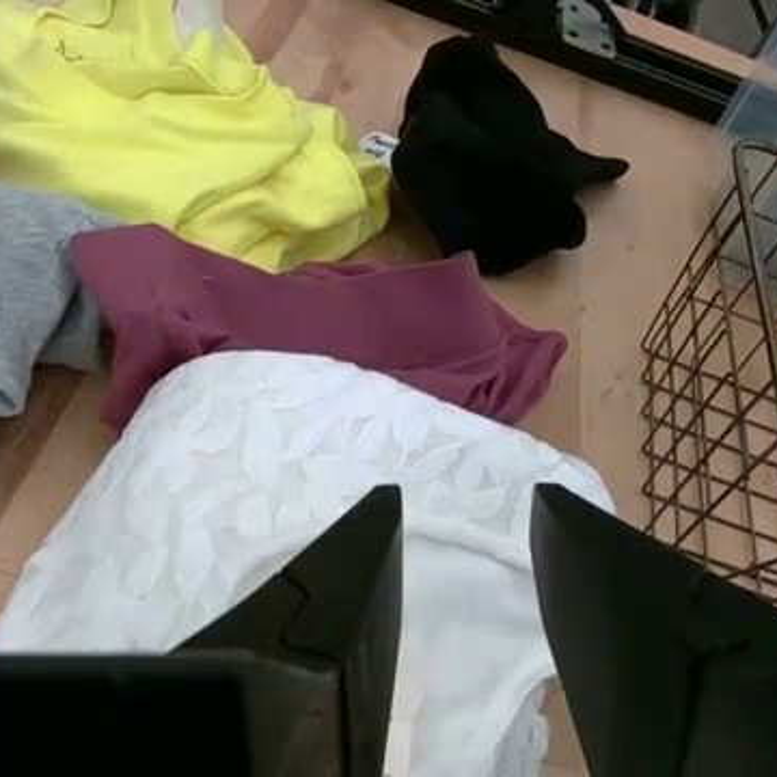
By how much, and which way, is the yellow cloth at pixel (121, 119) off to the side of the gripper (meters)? left 0.141
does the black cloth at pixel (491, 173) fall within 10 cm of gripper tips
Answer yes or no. no
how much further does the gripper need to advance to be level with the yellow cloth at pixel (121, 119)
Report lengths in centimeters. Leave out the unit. 25.2
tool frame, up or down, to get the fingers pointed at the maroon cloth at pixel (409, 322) down
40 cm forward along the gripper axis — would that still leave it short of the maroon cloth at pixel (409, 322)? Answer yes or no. no
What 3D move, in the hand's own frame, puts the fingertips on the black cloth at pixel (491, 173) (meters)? right 0.039, up 0.034, forward 0.301
